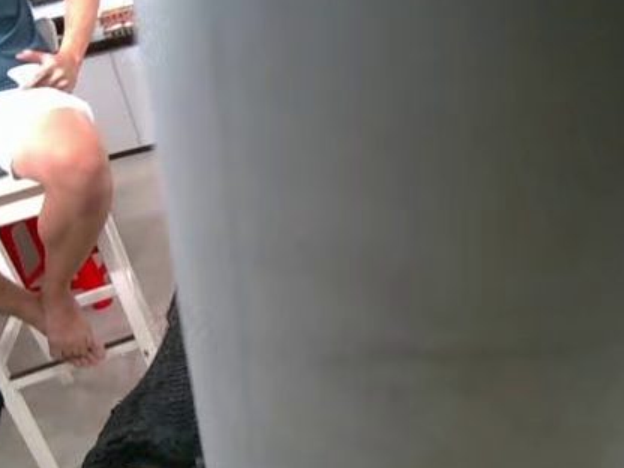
- What is the Euclidean distance between the spot at pixel x=68, y=2 and the spot at pixel x=522, y=432 in cm?
- 128 centimetres
- How far is the spot at pixel x=41, y=186 from me, looking through this camera in cm?
- 105 centimetres
- Guess how far the spot at pixel x=522, y=432 is from the lens. Use cm.
- 6 centimetres
- How far is the spot at pixel x=68, y=2 beyond the spot at pixel x=219, y=375 as seen from the camera in cm?
- 110 centimetres
- camera to the spot at pixel x=554, y=173 distance pls
Use cm.
- 5 centimetres
- Let me know the depth of the spot at pixel x=555, y=170. Use cm.
- 5 centimetres
- From where this photo was taken, how far away is the spot at pixel x=479, y=300 in cm?
- 5 centimetres
